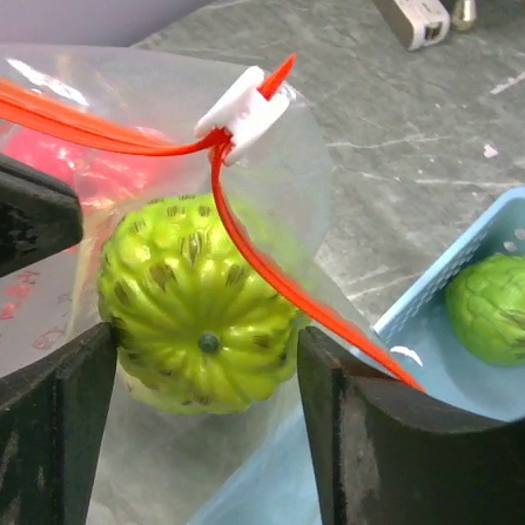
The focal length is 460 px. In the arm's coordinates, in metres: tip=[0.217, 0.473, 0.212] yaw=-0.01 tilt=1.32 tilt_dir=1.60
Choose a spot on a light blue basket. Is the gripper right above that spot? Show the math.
Light blue basket: at (261, 519)
Going straight down, the gripper lands at: (215, 330)
Error right in the image ≈ -0.001 m
Error up in the image ≈ -0.064 m
Image right, in the arm's axes = (cos(yaw), sin(yaw)) = (cos(-0.01), sin(-0.01)) = (1.000, -0.010)
Image up, in the arm's axes = (-sin(yaw), cos(yaw)) = (0.010, 1.000)
Move = error right × image right + error up × image up = -0.001 × (1.000, -0.010) + (-0.064) × (0.010, 1.000) = (-0.002, -0.064) m
New position = tip + move = (0.217, 0.473) + (-0.002, -0.064) = (0.215, 0.409) m
Length of the move = √((-0.002)² + (-0.064)²) = 0.064 m
Lined up (within 0.02 m)? 0.064 ≥ 0.02, so no
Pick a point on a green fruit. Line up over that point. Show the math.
Green fruit: at (510, 304)
Going straight down, the gripper lands at: (215, 330)
Error right in the image ≈ 0.153 m
Error up in the image ≈ 0.054 m
Image right, in the arm's axes = (cos(yaw), sin(yaw)) = (cos(-0.01), sin(-0.01)) = (1.000, -0.010)
Image up, in the arm's axes = (-sin(yaw), cos(yaw)) = (0.010, 1.000)
Move = error right × image right + error up × image up = 0.153 × (1.000, -0.010) + 0.054 × (0.010, 1.000) = (0.154, 0.052) m
New position = tip + move = (0.217, 0.473) + (0.154, 0.052) = (0.371, 0.525) m
Length of the move = √(0.154² + 0.052²) = 0.163 m
Lined up before moving (within 0.02 m)? 0.163 ≥ 0.02, so no
